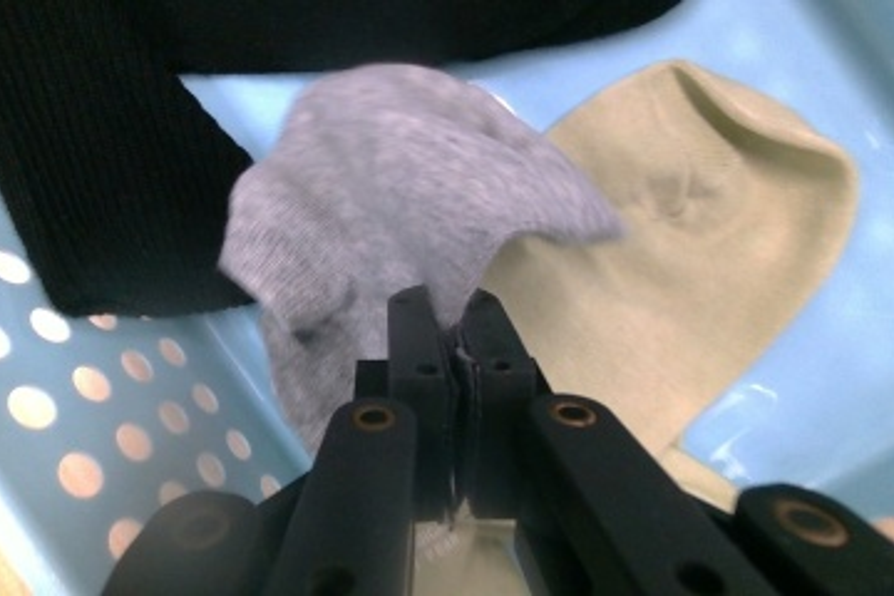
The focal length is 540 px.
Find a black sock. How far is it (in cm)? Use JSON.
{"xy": [115, 162], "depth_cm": 13.7}
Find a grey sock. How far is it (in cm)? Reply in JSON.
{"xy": [408, 177], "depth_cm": 10.5}
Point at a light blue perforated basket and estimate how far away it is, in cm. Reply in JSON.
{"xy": [105, 413], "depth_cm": 11.0}
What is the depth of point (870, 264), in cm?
14.1
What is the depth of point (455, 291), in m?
0.10
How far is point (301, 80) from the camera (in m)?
0.15
